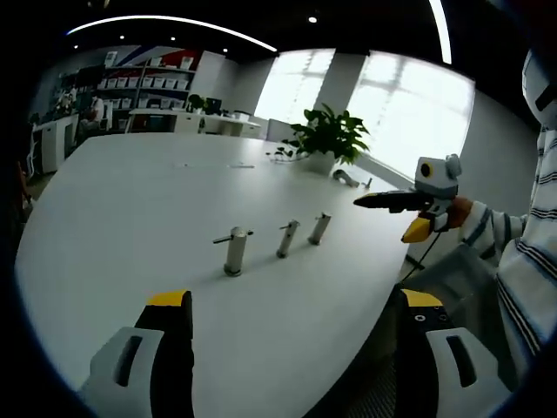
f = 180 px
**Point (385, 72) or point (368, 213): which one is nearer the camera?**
Point (368, 213).

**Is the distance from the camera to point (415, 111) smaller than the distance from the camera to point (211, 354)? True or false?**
False.

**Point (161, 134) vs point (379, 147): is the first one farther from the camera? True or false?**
False.

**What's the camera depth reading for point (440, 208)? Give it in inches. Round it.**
8 in.

